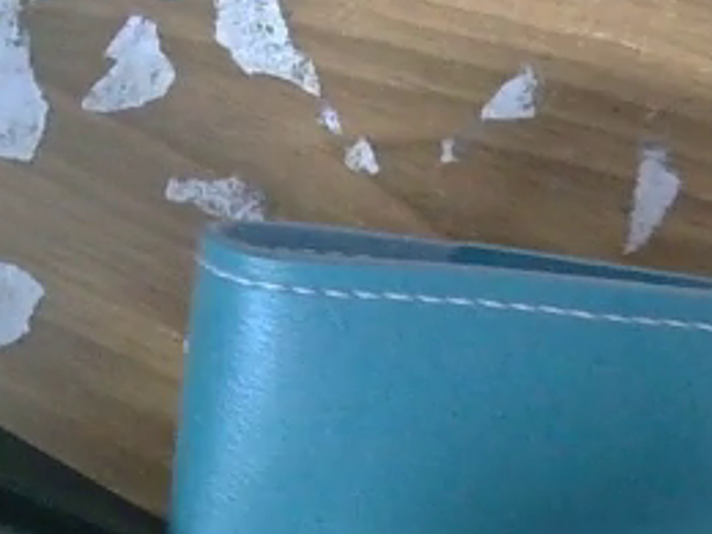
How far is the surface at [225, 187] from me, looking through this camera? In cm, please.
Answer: 17.7cm.
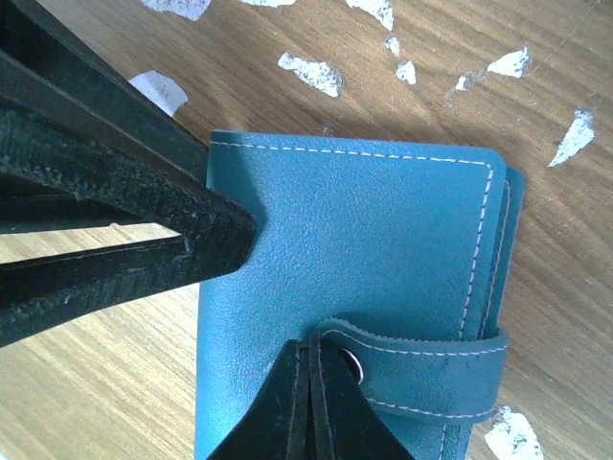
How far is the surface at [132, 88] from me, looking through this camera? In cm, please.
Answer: 9.0cm.
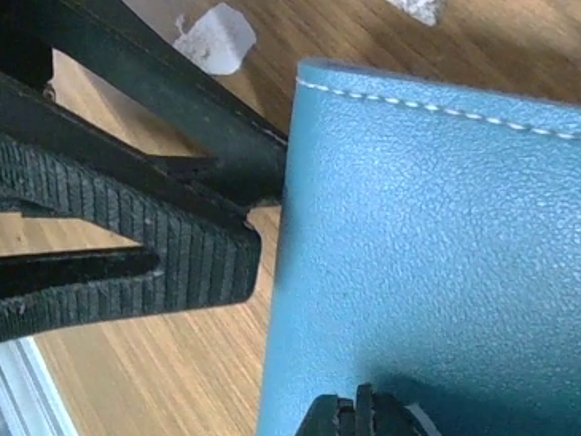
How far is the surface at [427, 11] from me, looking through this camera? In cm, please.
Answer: 9.8cm.
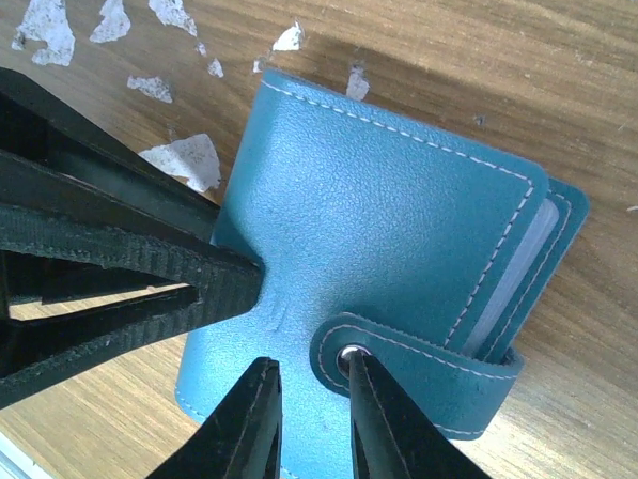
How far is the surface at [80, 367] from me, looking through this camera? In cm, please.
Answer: 10.1cm.
